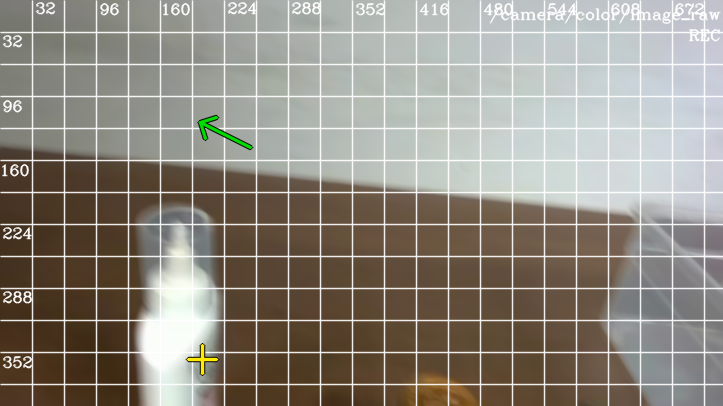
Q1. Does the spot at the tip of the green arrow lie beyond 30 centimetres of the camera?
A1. Yes.

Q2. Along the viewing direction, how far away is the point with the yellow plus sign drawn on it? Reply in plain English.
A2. 22.7 centimetres or so.

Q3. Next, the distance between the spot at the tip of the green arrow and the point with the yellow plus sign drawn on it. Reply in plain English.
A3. Approximately 42.6 centimetres.

